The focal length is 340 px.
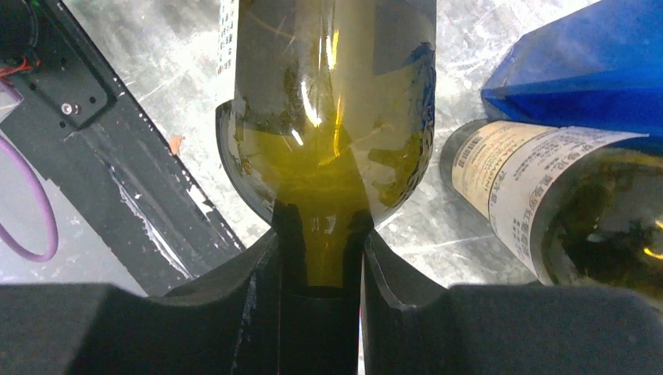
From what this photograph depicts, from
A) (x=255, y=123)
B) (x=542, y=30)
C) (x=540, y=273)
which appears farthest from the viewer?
(x=542, y=30)

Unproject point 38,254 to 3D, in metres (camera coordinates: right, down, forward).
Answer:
(-0.315, 0.072, 0.353)

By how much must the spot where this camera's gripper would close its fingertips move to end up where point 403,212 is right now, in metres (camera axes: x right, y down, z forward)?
(0.067, 0.006, 0.168)

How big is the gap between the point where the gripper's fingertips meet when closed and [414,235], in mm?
191

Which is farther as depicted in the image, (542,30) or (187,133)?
(187,133)

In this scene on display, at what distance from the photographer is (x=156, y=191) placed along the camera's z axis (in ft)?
1.08

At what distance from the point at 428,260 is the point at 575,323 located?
1.010ft

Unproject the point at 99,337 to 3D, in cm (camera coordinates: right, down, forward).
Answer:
(-2.6, 1.7, 3.7)

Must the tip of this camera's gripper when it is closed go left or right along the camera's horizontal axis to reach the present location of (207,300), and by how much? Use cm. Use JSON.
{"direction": "left", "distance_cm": 1.8}

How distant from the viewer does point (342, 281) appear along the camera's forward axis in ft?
0.35

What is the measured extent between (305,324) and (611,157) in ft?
0.40

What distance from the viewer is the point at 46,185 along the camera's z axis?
1.095ft

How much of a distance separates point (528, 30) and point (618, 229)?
0.23m

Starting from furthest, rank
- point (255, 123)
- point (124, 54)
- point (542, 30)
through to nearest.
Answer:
point (124, 54) → point (542, 30) → point (255, 123)

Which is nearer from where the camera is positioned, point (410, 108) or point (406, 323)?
point (406, 323)

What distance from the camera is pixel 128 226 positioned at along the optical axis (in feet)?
1.10

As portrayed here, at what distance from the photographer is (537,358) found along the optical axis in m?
0.03

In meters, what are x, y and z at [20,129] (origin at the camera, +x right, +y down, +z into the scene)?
(-0.304, -0.054, 0.322)

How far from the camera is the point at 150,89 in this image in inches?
12.15

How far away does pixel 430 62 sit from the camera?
0.11m

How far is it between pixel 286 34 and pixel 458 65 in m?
0.24

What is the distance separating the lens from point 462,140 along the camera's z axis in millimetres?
256

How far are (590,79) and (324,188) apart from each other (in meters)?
0.14

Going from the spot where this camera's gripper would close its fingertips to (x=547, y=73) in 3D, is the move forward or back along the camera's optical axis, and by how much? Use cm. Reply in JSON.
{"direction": "forward", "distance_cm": 3.9}

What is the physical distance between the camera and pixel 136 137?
1.043ft

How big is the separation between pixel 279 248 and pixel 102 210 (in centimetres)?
30.5

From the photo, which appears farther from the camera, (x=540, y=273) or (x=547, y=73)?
(x=547, y=73)
